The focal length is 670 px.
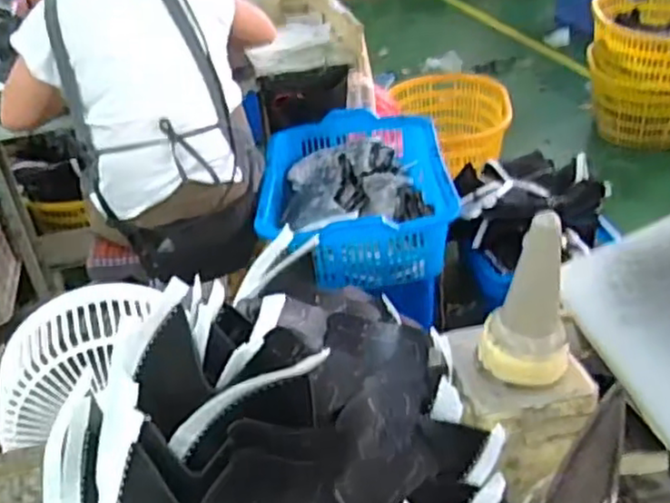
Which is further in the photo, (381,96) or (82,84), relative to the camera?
(381,96)

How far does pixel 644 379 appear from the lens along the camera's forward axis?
1.926ft

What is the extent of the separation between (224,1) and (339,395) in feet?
3.633

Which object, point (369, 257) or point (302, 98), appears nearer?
point (369, 257)

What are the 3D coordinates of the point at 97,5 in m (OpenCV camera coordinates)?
(-0.439, -0.454, 1.232)

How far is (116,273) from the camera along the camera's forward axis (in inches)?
54.68

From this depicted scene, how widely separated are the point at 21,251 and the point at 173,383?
167.5 centimetres

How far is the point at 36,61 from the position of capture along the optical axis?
1262mm

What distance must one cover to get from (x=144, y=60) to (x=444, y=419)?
96.3 cm

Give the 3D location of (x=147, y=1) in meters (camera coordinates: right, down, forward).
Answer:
(-0.349, -0.466, 1.242)

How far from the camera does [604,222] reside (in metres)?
1.970

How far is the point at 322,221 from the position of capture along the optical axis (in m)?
1.313

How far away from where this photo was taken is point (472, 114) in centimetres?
266.6

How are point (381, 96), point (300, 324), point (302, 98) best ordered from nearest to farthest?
1. point (300, 324)
2. point (302, 98)
3. point (381, 96)

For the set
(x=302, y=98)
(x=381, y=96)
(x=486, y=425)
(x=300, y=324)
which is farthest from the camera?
(x=381, y=96)

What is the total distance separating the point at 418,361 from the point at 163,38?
919mm

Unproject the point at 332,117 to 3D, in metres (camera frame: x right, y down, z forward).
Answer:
(-0.006, -0.333, 1.658)

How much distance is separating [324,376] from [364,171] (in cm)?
105.7

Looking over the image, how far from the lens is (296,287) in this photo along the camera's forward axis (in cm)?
61.6

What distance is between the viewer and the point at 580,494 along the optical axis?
0.507 metres

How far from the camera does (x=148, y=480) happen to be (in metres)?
0.484

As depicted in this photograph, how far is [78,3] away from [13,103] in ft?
0.867

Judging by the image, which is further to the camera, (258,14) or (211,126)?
(258,14)
